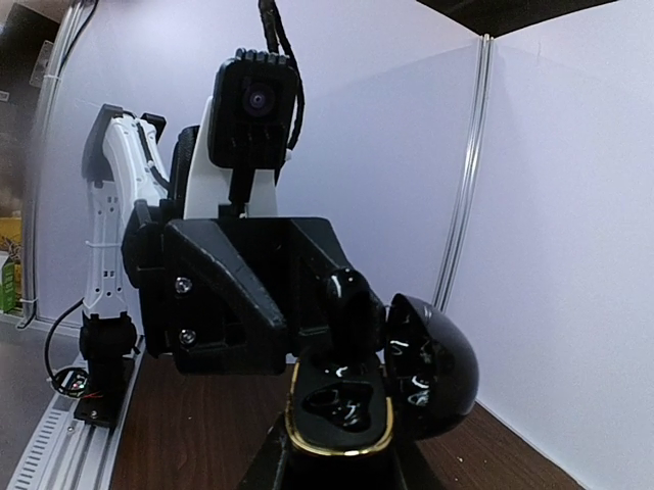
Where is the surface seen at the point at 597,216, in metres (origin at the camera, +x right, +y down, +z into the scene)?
(0.495, -0.048, 0.514)

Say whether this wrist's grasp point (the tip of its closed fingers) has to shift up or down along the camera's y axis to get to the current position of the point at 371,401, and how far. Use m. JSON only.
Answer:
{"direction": "up", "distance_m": 0.018}

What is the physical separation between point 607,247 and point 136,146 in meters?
0.737

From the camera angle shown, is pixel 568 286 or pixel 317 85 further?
pixel 317 85

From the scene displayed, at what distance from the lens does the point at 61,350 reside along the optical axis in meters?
0.508

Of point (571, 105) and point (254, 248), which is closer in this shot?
point (254, 248)

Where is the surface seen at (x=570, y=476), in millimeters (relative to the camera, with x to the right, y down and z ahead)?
(428, 419, 418)

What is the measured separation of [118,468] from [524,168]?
92.8 cm

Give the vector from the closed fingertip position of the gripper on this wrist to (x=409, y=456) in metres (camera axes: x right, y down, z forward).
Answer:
(0.015, -0.009, -0.029)

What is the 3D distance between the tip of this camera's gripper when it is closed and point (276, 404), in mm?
541

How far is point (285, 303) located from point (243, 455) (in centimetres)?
38.7

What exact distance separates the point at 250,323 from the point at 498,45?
1020 millimetres

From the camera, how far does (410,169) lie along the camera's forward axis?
2.648 ft

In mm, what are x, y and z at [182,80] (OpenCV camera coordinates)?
(-297, -323, 593)

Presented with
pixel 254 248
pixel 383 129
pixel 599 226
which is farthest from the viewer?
pixel 383 129

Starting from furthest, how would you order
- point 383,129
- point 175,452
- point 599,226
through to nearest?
point 383,129 > point 599,226 > point 175,452

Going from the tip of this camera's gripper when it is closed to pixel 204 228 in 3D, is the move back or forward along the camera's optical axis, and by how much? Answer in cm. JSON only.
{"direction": "forward", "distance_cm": 3.5}

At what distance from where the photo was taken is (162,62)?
572mm

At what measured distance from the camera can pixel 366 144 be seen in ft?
2.481

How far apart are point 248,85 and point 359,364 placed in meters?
0.121

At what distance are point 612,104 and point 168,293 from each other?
75.7cm

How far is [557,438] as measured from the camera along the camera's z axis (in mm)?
491

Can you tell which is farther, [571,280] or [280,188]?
[280,188]

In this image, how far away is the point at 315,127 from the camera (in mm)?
709

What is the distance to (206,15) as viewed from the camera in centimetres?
57.9

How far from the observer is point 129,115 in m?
0.361

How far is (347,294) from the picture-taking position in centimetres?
9.6
